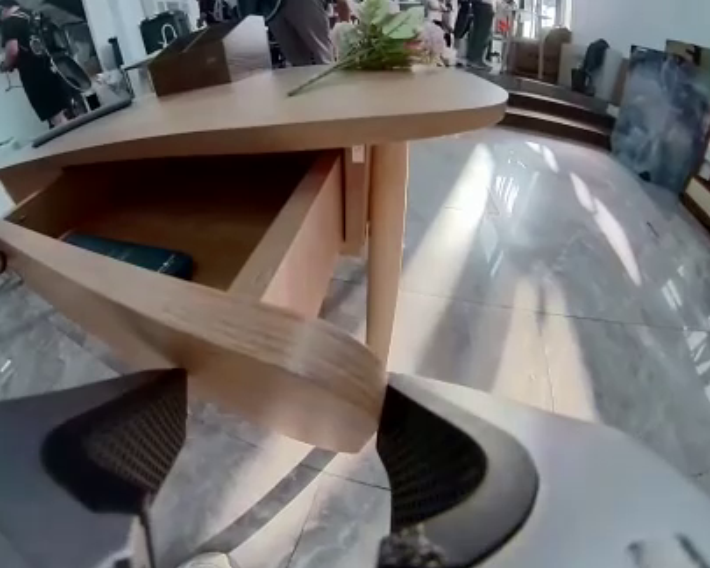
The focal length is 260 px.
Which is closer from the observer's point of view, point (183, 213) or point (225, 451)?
point (183, 213)

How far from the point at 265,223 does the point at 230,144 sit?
4.03 inches

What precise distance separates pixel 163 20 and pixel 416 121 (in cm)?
377.8

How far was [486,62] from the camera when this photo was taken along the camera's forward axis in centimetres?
248.7

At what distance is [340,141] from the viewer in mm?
119

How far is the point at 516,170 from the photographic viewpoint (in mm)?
1124

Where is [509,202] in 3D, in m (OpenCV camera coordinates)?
(0.578, -0.276, 0.926)

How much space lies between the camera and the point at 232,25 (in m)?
0.30

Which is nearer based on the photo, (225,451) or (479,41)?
(225,451)

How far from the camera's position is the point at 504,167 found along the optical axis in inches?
44.98

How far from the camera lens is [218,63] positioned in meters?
0.29

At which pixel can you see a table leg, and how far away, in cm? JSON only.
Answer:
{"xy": [383, 246], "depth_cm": 25.1}

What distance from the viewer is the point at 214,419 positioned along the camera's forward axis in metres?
0.40

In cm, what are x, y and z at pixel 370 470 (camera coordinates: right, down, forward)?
(3.7, 28.9, 38.6)

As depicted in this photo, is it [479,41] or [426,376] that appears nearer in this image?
[426,376]

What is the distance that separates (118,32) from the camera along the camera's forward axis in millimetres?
1421

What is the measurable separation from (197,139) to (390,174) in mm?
144

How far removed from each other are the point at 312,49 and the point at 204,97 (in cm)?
145.9

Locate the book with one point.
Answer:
(128, 258)
